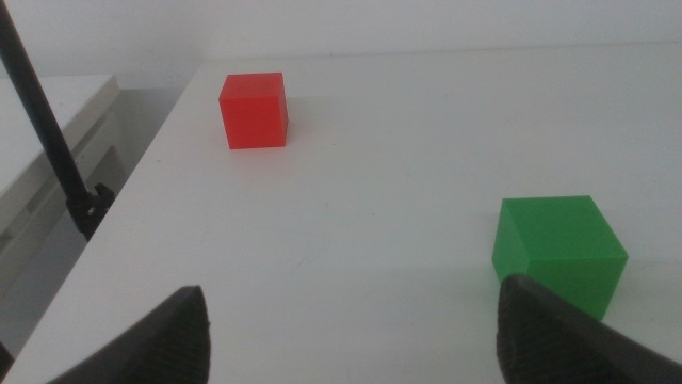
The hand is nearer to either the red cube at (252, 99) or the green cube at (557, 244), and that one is the green cube.
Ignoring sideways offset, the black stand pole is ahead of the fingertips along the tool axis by 311 millimeters.
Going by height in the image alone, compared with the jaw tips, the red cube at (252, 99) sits higher.
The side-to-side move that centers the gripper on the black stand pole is 234 millimeters left.
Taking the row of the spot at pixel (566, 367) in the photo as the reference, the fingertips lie above it.
